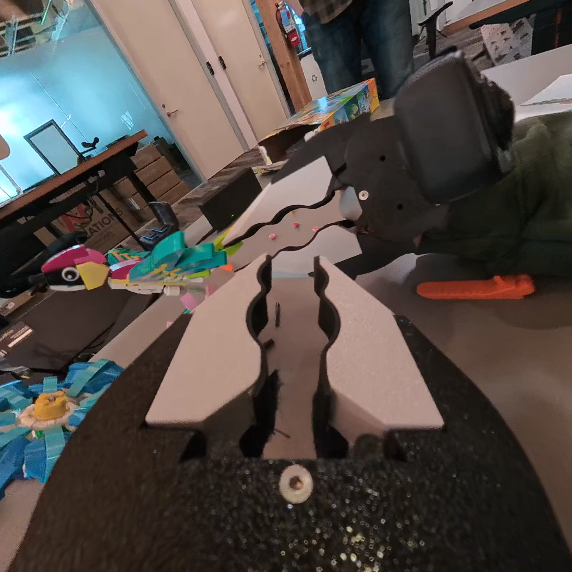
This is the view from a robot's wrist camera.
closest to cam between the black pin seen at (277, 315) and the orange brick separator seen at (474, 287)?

the orange brick separator

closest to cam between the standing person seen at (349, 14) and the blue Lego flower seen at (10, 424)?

the blue Lego flower

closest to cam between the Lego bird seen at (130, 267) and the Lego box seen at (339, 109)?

the Lego bird

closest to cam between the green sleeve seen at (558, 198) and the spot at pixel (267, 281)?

the spot at pixel (267, 281)

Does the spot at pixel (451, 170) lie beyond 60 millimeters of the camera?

Yep

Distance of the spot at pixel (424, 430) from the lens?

The spot at pixel (424, 430) sits about 6.1 centimeters away.

